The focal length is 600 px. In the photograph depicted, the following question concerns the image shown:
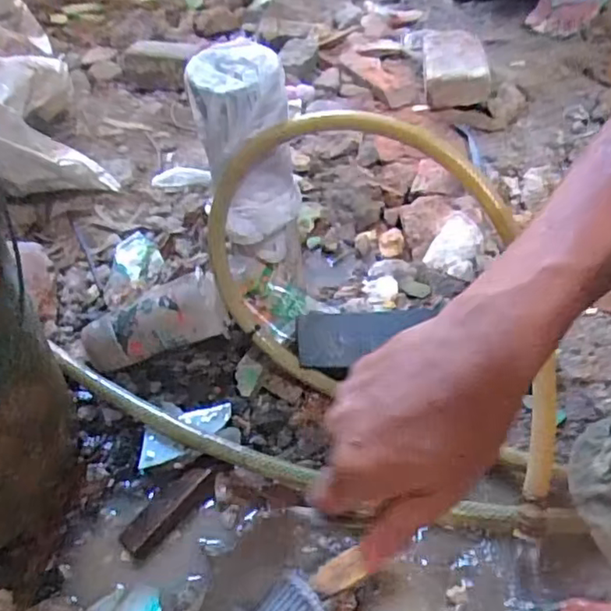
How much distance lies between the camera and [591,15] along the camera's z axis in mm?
1317

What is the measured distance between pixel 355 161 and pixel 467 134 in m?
0.210

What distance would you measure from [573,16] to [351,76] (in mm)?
543

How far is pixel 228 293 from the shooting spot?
2.310 feet

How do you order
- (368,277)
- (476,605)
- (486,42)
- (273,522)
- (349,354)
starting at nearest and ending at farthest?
(476,605), (273,522), (349,354), (368,277), (486,42)

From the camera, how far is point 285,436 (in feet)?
2.187

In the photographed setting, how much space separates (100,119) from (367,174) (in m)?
0.513

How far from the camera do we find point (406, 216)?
0.935 metres

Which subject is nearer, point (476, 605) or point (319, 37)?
point (476, 605)

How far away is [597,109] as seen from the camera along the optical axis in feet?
3.619

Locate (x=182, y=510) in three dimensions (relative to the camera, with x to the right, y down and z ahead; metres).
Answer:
(-0.124, 0.206, 0.610)

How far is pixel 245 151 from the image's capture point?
0.631 meters

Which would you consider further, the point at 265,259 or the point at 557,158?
the point at 557,158

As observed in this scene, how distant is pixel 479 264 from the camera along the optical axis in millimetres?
825

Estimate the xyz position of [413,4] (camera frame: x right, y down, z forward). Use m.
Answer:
(0.252, -0.702, 1.407)

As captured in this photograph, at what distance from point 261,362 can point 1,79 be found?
56.5cm

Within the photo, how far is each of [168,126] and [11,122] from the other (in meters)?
0.332

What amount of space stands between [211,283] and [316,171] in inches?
15.64

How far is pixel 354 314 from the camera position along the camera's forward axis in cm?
75.7

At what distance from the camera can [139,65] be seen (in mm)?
1209

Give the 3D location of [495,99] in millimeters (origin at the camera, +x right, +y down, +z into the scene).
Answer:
(336, -365, 1069)

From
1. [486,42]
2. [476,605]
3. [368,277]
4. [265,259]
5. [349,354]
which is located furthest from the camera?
[486,42]

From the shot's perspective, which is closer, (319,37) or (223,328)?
(223,328)
